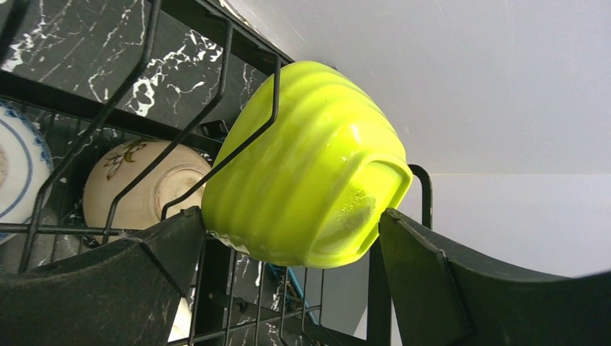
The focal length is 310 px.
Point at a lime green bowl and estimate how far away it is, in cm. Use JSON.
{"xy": [310, 166], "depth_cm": 11.4}
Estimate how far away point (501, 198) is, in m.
0.656
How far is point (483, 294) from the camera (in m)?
0.064
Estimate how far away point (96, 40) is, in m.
0.293
